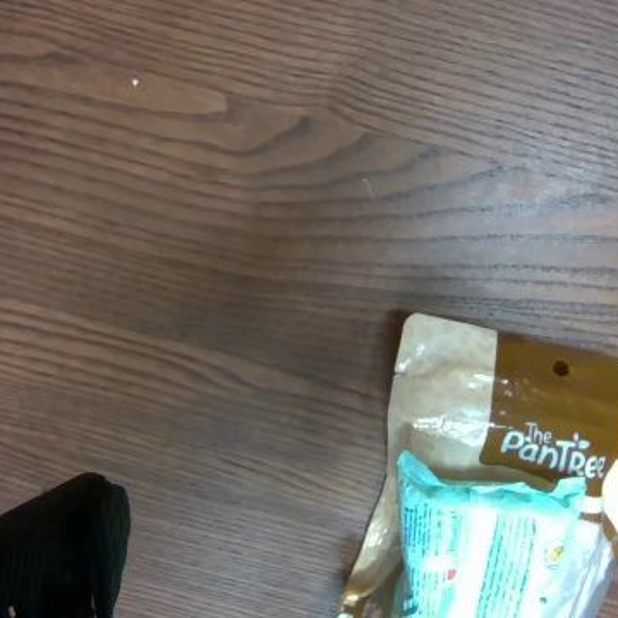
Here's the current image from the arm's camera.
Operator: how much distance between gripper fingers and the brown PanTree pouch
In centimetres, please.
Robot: 16.0 centimeters
